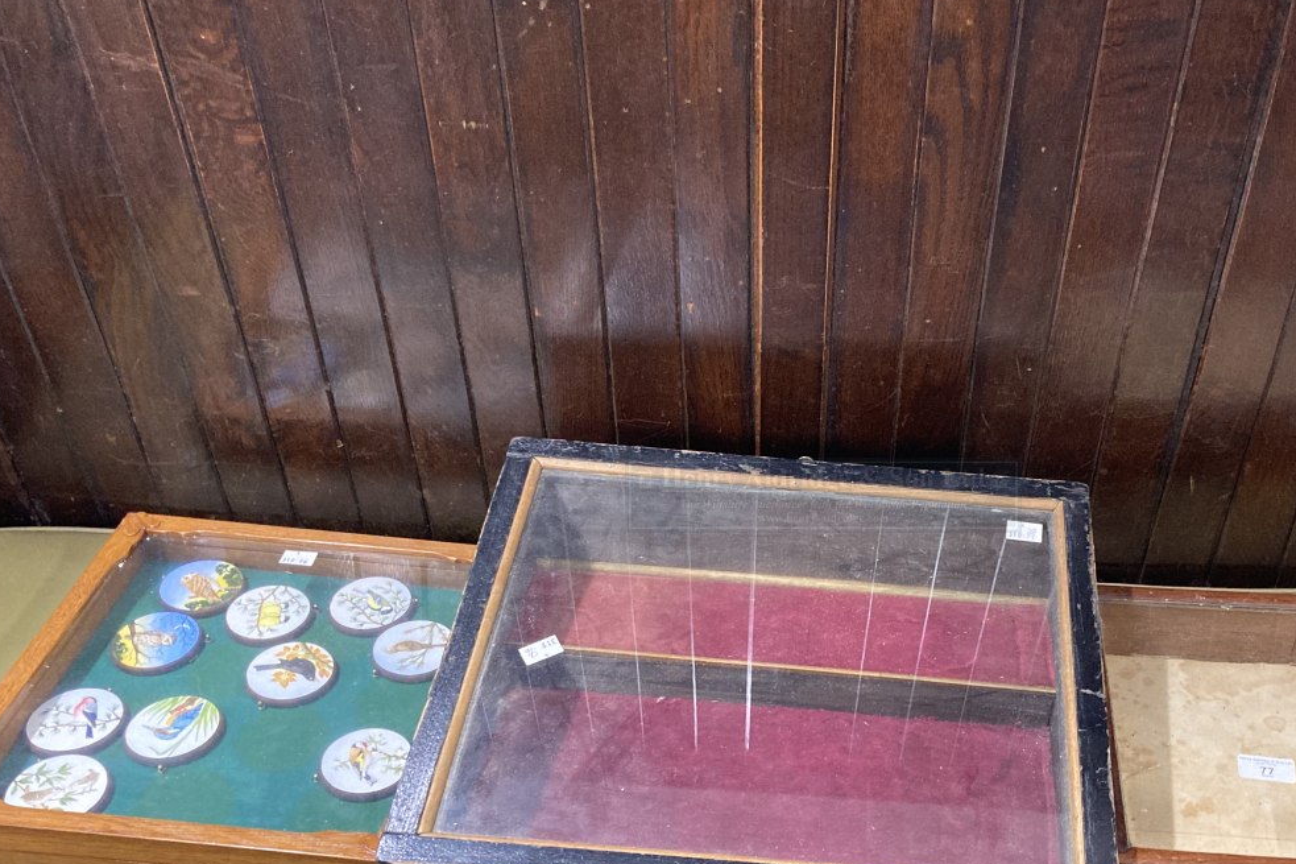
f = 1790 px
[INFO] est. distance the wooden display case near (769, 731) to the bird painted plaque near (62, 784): 0.5 meters.
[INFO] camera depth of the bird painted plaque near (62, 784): 1.3 meters.
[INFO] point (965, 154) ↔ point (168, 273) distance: 0.6 meters.
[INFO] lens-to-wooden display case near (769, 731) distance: 1.3 meters.
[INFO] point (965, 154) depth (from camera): 1.3 meters.
